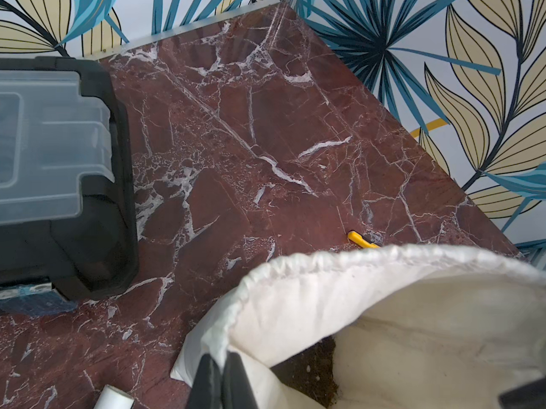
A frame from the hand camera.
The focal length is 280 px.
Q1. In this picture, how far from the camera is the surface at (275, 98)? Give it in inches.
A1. approximately 21.8 in

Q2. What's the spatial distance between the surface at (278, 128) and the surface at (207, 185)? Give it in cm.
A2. approximately 17.7 cm

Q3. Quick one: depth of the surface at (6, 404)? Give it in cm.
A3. approximately 24.8 cm

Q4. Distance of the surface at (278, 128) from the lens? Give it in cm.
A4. approximately 52.6 cm

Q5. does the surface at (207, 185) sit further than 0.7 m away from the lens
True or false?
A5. false

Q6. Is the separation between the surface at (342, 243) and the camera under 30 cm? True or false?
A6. false

